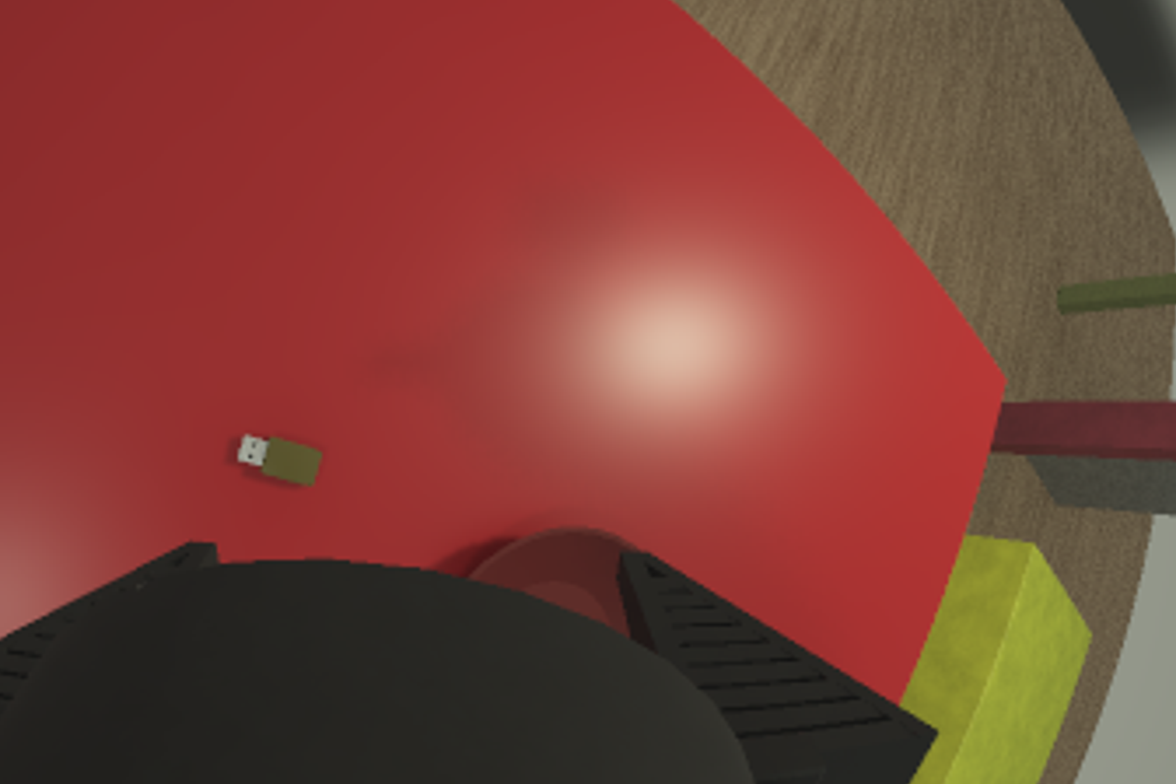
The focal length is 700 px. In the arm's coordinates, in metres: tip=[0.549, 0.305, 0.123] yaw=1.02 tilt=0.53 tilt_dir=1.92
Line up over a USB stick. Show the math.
USB stick: pixel (281, 460)
Spot straight below the gripper: (294, 480)
Gap right in the picture: about -0.006 m
Gap up in the picture: about 0.010 m
Picture right, in the arm's axes = (cos(yaw), sin(yaw)) = (cos(1.02), sin(1.02)) = (0.523, 0.852)
Picture up, in the arm's axes = (-sin(yaw), cos(yaw)) = (-0.852, 0.523)
Move = gap right * picture right + gap up * picture up = -0.006 * (0.523, 0.852) + 0.010 * (-0.852, 0.523) = (-0.012, 0.000) m
Target = tip + move = (0.549, 0.305) + (-0.012, 0.000) = (0.537, 0.305) m
Length of the move = sqrt((-0.012)^2 + 0.000^2) = 0.012 m
Lined up already (within 0.02 m)? 0.012 < 0.02, so yes
